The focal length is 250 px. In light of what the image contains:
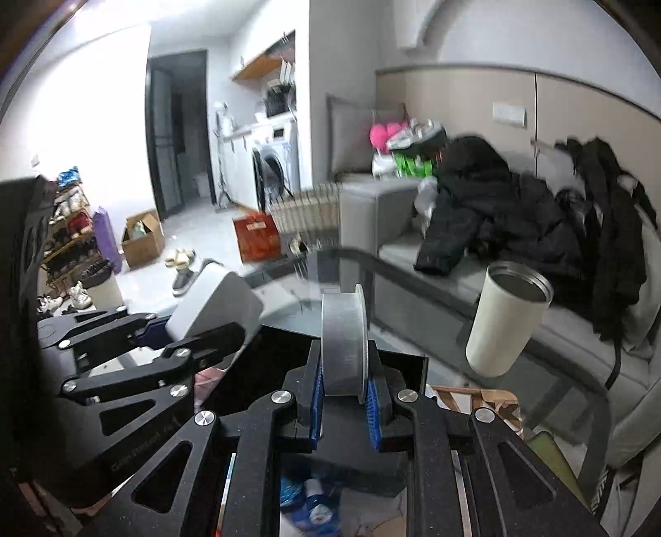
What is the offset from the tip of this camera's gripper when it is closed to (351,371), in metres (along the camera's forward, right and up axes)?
(-0.037, 0.003, 0.005)

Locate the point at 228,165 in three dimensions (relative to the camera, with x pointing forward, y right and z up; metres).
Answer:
(2.458, -1.289, 1.390)

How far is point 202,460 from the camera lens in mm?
44

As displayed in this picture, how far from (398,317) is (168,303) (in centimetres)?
126.8

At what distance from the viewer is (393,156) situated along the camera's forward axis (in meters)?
1.093

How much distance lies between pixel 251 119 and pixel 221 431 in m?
3.337

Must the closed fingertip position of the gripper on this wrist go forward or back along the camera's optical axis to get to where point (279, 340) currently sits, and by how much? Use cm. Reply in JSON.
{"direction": "forward", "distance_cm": 13.2}

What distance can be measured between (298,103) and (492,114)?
3.463 ft

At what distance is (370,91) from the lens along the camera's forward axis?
1294 mm

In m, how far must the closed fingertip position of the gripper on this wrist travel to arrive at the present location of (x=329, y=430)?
0.147

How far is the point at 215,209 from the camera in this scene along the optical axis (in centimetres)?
269.2

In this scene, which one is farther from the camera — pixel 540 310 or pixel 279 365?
pixel 279 365

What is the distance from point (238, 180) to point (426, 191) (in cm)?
216.6

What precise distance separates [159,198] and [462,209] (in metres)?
2.971

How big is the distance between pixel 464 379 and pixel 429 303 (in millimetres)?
184

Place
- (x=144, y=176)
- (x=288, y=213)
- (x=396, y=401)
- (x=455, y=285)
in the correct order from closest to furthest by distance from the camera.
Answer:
(x=396, y=401) → (x=455, y=285) → (x=288, y=213) → (x=144, y=176)

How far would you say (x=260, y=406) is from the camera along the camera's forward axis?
2.81 inches

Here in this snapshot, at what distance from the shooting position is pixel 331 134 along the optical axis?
1251mm

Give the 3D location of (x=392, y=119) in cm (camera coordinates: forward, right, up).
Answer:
(121.5, 29.3, 96.4)

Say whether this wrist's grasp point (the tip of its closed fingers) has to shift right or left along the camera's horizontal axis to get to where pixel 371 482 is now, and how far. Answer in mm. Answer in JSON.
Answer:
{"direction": "right", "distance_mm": 21}

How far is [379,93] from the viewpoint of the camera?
1.313 meters

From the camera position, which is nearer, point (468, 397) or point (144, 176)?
point (468, 397)

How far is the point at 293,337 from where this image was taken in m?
0.253

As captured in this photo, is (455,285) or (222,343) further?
(455,285)

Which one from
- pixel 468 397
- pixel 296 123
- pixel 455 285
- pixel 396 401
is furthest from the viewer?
pixel 296 123

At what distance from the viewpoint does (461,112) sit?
100.8 cm

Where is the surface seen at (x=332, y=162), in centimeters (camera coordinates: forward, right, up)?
(132.7, -4.9, 71.3)
